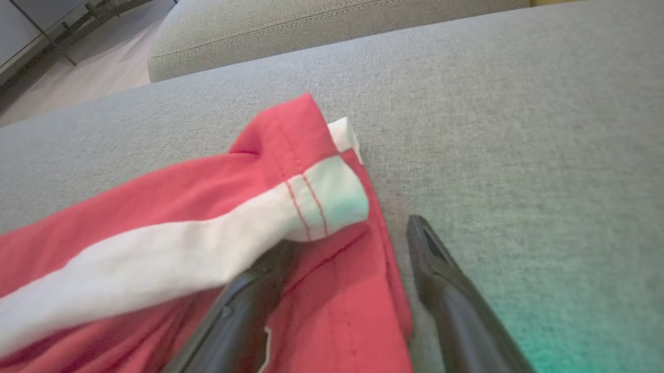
camera range gap the surface at (547, 21) over the surface at (136, 213):
2.4 in
proximity winner the surface at (635, 169) vs the surface at (617, 28):
the surface at (635, 169)
3D dist the surface at (136, 213) to the surface at (547, 21):
8.9 in
